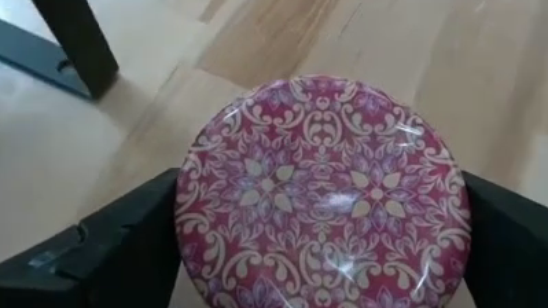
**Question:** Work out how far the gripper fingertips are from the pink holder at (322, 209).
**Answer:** 0.017 meters

